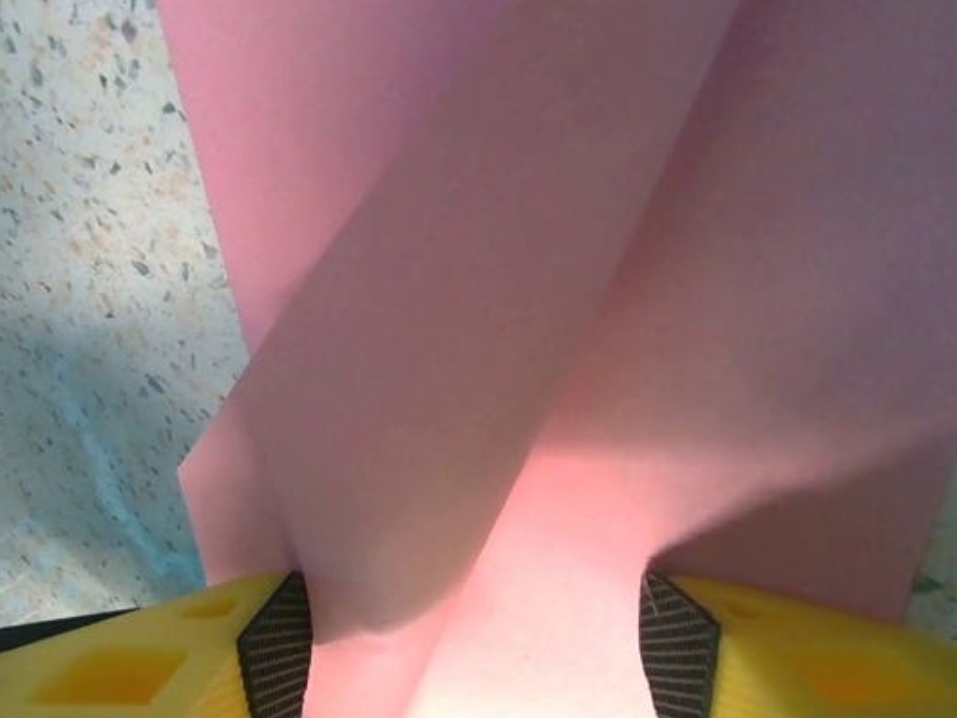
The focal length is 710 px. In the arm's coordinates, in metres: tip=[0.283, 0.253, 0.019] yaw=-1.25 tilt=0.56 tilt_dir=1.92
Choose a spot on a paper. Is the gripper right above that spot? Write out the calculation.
Paper: at (440, 102)
Spot straight below the gripper: (518, 558)
Error right in the image ≈ -0.010 m
Error up in the image ≈ 0.061 m
Image right, in the arm's axes = (cos(yaw), sin(yaw)) = (cos(-1.25), sin(-1.25)) = (0.315, -0.949)
Image up, in the arm's axes = (-sin(yaw), cos(yaw)) = (0.949, 0.315)
Move = error right × image right + error up × image up = -0.010 × (0.315, -0.949) + 0.061 × (0.949, 0.315) = (0.055, 0.029) m
New position = tip + move = (0.283, 0.253) + (0.055, 0.029) = (0.338, 0.282) m
Distance to move = √(0.055² + 0.029²) = 0.062 m
Lined up (within 0.02 m)? 0.062 ≥ 0.02, so no
